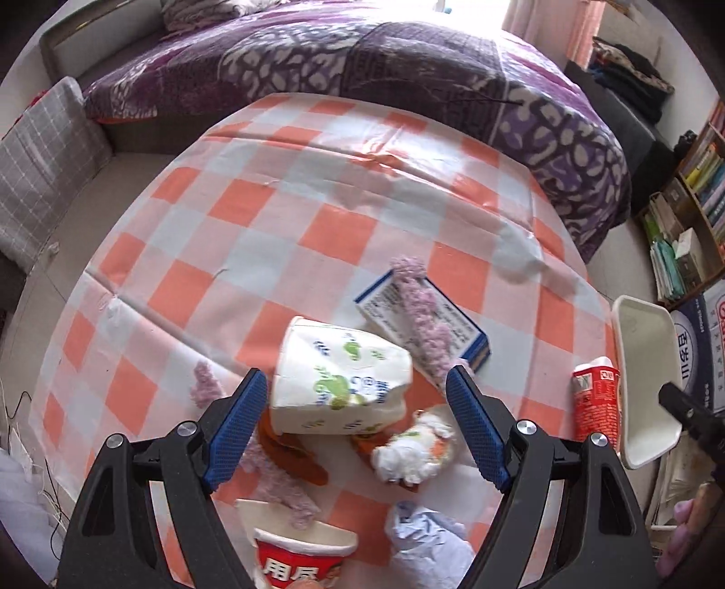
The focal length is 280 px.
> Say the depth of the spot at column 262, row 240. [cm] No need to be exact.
approx. 24 centimetres
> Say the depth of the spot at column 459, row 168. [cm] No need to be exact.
approx. 29 centimetres
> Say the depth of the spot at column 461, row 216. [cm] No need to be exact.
approx. 25 centimetres
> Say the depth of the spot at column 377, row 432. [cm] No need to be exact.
approx. 16 centimetres
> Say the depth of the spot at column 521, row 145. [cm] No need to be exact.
approx. 33 centimetres
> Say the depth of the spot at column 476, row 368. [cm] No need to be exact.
approx. 20 centimetres
